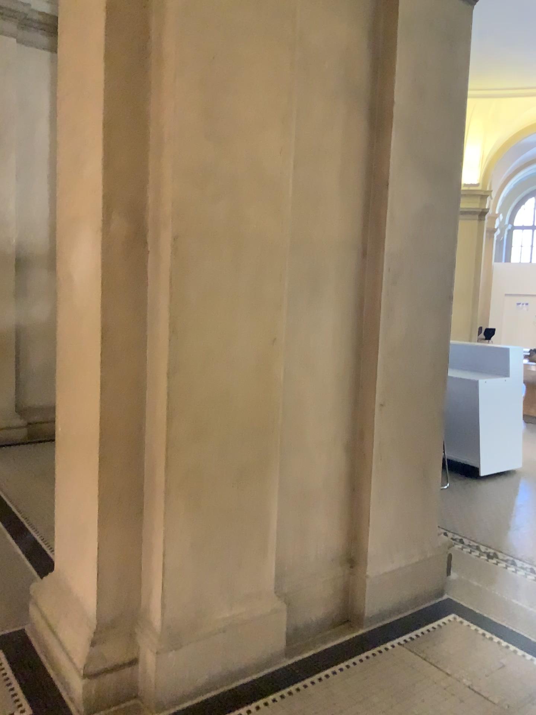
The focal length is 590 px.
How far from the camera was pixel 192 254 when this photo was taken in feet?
7.05

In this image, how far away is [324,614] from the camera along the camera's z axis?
2.79 m

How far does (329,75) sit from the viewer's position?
8.41ft

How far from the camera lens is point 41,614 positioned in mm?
2541

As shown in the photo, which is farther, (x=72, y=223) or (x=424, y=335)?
(x=424, y=335)

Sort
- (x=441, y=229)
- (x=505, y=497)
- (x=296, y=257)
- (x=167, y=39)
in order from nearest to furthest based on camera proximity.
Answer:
(x=167, y=39) < (x=296, y=257) < (x=441, y=229) < (x=505, y=497)

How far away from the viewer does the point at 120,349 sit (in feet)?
7.22

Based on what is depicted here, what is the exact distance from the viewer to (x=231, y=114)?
7.18 feet

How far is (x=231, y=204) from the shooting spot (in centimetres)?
223

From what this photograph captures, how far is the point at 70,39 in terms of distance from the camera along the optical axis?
7.44 feet

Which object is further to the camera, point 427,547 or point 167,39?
point 427,547

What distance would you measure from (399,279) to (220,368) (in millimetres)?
1051

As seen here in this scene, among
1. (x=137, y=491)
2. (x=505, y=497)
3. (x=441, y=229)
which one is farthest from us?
(x=505, y=497)

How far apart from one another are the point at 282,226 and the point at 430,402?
49.9 inches

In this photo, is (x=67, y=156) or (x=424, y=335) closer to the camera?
(x=67, y=156)

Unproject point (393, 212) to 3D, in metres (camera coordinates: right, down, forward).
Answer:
(0.59, -0.64, 2.76)

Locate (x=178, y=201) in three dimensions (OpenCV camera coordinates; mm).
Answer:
(-313, -527, 2111)

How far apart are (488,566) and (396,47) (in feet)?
9.55

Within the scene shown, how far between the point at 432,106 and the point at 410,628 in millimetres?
2496

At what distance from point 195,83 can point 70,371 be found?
1.23 meters

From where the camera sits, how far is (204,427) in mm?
2240

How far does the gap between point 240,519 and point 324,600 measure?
740 millimetres

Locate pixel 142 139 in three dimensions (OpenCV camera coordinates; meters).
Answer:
(-0.46, -0.77, 2.18)
